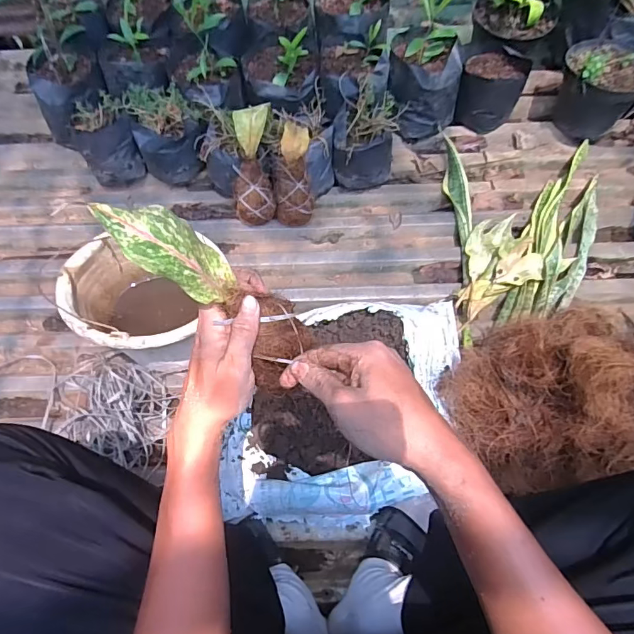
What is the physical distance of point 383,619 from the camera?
19.97 inches

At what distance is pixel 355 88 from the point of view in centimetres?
92.0

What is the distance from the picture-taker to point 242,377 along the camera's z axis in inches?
14.37

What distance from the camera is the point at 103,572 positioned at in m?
0.381

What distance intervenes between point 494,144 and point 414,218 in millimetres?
274

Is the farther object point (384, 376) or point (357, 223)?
point (357, 223)

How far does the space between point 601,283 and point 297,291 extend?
0.547 metres

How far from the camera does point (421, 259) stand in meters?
0.900

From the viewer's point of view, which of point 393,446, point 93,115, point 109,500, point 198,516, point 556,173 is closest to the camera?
point 393,446

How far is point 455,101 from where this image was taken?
1005mm

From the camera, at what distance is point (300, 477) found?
2.158 feet

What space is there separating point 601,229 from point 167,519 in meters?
0.943

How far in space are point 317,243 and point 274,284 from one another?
12.4cm

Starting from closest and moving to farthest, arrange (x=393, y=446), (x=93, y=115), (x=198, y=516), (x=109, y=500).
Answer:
(x=393, y=446) < (x=198, y=516) < (x=109, y=500) < (x=93, y=115)

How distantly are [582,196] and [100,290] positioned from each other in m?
0.925

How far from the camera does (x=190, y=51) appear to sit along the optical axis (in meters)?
0.982

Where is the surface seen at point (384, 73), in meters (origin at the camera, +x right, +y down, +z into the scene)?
(0.134, -0.486, 0.965)

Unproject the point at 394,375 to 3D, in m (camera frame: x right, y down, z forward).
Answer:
(0.055, 0.042, 0.322)

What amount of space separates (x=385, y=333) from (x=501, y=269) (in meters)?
0.265

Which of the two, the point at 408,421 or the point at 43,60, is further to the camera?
the point at 43,60

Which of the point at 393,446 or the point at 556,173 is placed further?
the point at 556,173

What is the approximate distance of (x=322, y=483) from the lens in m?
0.636

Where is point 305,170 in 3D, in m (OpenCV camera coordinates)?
(-0.022, -0.272, 0.880)
